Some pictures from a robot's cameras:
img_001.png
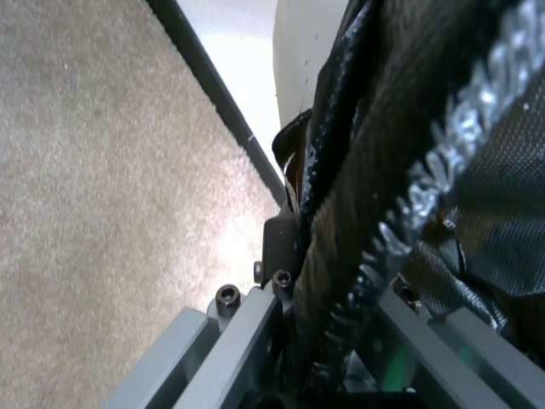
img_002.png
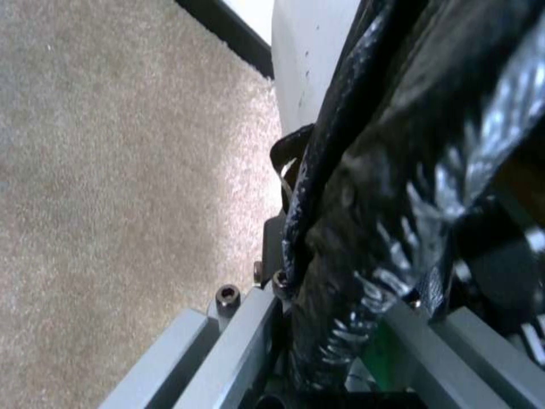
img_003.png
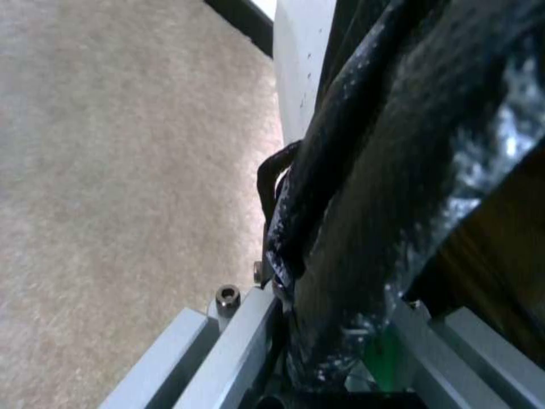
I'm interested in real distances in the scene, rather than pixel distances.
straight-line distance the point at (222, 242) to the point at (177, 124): 0.149 meters
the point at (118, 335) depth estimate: 0.332 meters
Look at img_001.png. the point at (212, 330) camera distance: 0.087 meters
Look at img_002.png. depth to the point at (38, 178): 0.308 meters
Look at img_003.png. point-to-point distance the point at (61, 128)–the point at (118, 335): 0.197 meters
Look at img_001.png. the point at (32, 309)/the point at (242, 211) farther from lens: the point at (242, 211)
